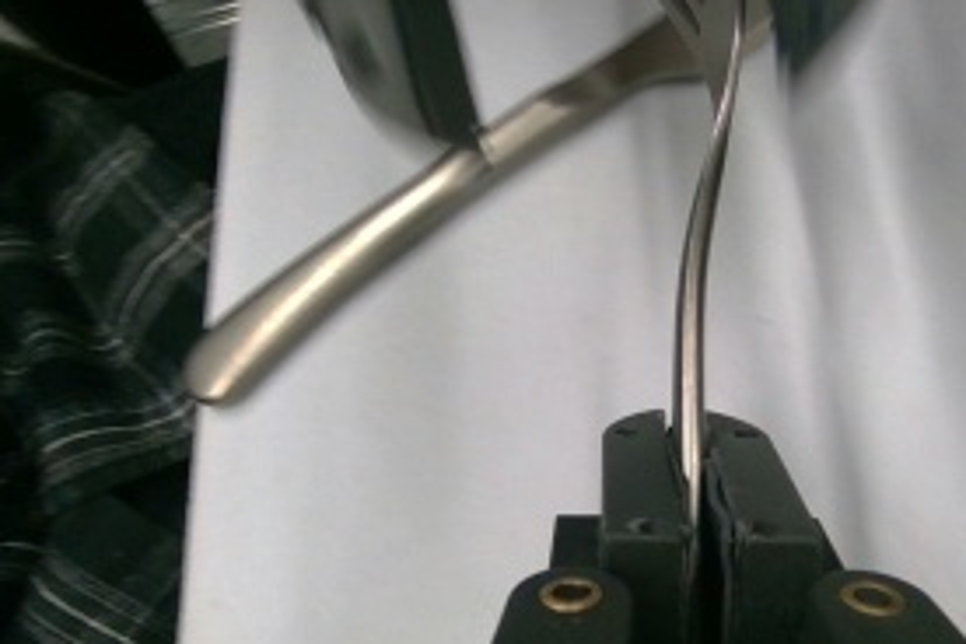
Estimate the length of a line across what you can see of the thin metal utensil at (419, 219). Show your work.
Real size ≈ 13.5 cm
Edges: (187, 379), (680, 40)
Size in the image = √((680 − 187)² + (379 − 40)²) = 598 px
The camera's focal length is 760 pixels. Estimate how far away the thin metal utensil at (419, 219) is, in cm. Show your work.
Distance = focal length × real size / size in the image = 760 × 13.5 / 598 = 17.2 cm
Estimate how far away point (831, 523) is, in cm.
13.7
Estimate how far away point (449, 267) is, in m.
0.171
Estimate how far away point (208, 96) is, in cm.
29.0
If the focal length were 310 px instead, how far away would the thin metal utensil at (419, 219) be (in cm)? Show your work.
Distance = focal length × real size / size in the image = 310 × 13.5 / 598 = 7.0 cm
